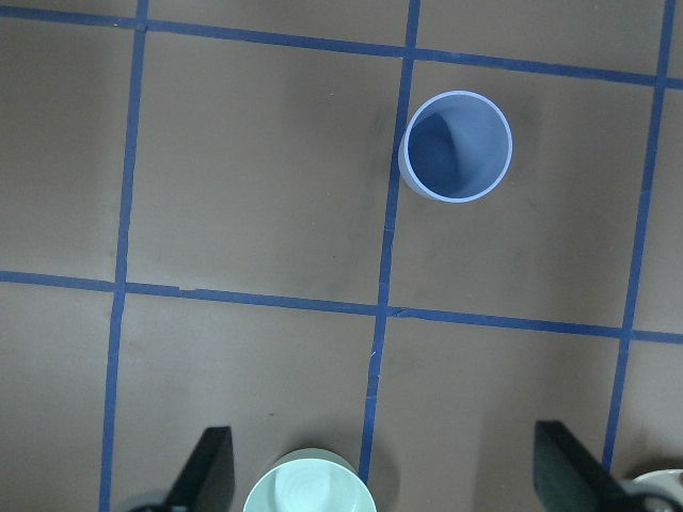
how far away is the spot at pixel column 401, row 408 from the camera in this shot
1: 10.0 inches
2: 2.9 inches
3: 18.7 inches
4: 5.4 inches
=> 3
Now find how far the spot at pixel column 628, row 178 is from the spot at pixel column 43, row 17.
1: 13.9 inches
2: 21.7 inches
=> 2
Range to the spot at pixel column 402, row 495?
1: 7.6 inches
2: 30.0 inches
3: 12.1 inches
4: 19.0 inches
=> 4
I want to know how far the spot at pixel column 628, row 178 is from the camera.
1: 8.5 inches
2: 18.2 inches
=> 2
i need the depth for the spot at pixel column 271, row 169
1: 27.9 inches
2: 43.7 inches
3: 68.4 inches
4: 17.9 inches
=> 4
